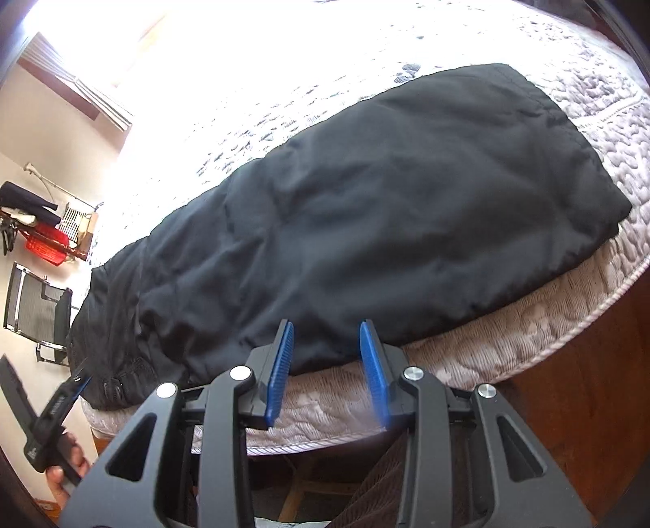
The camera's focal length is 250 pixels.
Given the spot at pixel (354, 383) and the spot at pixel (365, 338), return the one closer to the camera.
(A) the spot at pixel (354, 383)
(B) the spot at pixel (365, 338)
(B)
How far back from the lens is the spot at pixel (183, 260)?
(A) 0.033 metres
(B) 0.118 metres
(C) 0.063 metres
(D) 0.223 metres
(D)
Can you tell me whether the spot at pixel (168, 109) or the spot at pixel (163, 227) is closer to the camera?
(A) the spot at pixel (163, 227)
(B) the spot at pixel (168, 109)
(A)
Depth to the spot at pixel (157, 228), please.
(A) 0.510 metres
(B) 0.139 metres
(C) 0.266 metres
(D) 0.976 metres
(C)
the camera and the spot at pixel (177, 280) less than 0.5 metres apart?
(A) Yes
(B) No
(A)
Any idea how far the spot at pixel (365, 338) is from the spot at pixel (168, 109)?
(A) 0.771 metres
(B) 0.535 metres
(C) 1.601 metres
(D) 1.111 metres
(D)
